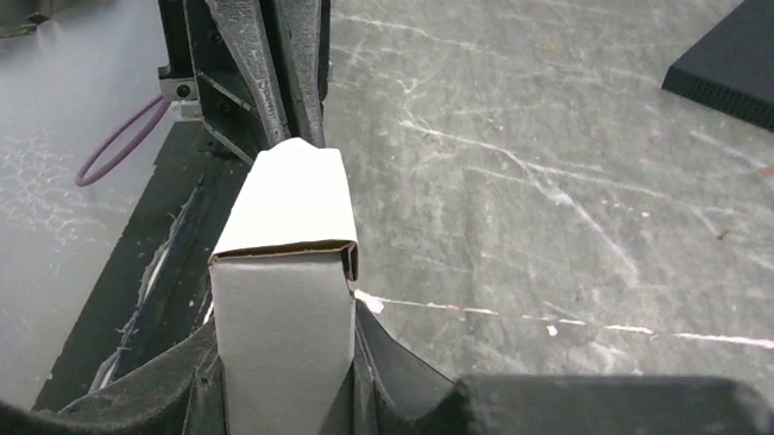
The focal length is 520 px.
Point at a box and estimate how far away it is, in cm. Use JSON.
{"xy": [285, 251], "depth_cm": 8.9}
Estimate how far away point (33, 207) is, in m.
0.53
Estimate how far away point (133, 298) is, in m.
0.44
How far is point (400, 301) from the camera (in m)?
0.39
